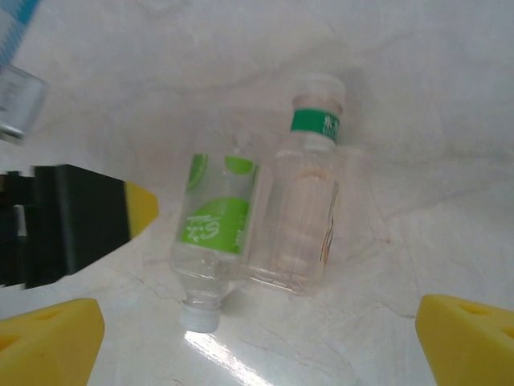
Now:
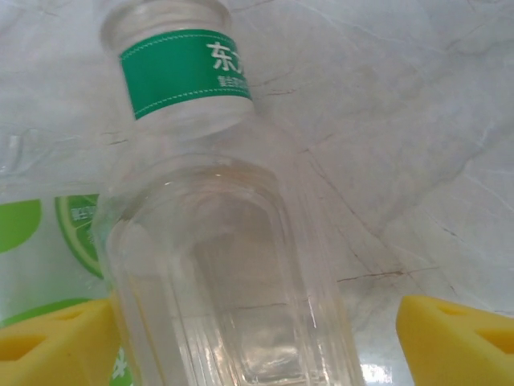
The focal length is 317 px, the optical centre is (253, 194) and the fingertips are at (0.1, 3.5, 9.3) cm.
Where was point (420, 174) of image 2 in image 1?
[415, 200]
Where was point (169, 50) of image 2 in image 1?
[313, 114]
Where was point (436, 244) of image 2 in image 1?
[411, 234]
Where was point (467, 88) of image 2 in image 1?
[450, 169]
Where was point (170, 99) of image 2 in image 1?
[308, 132]
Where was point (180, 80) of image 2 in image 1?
[313, 127]
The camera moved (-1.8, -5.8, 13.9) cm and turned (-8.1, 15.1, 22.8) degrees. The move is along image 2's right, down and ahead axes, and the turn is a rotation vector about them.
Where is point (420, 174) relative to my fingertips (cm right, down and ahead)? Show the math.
Same point in image 1: (415, 200)
Lens distortion: small
With the camera's turn undone = (415, 200) rotated by (8.1, -15.1, -22.8) degrees = (306, 114)
Shift in x = 306 − 420 = -114 px
Pixels from centre = 306 − 253 = 53 px
Depth = (focal length × move right − pixels from centre × move ahead) / shift = (317 × (-1.8) − 53 × 13.9) / (-114) = (-570.6 − 736.7) / (-114) = -1307.3 / (-114) = 11.5 cm
Right of the camera = (x − centre x) × depth / focal length = (420 − 253) × 11.5 / 317 = 6.1 cm
Down from the camera = (y − centre y) × depth / focal length = (174 − 194) × 11.5 / 317 = -0.7 cm
Offset = (right, down, depth) − fingertips = (6.1, -0.7, 11.5) − (0.1, 3.5, 9.3) = (6.0, -4.2, 2.2) cm
Between the fingers? no
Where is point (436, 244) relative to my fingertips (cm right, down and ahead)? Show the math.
Same point in image 1: (411, 234)
Lens distortion: small
With the camera's turn undone = (411, 234) rotated by (8.1, -15.1, -22.8) degrees = (313, 145)
Shift in x = 313 − 436 = -123 px
Pixels from centre = 313 − 253 = 60 px
Depth = (focal length × move right − pixels from centre × move ahead) / shift = (317 × (-1.8) − 60 × 13.9) / (-123) = (-570.6 − 834) / (-123) = -1404.6 / (-123) = 11.4 cm
Right of the camera = (x − centre x) × depth / focal length = (436 − 253) × 11.4 / 317 = 6.6 cm
Down from the camera = (y − centre y) × depth / focal length = (244 − 194) × 11.4 / 317 = 1.8 cm
Offset = (right, down, depth) − fingertips = (6.6, 1.8, 11.4) − (0.1, 3.5, 9.3) = (6.5, -1.7, 2.1) cm
Between the fingers? no
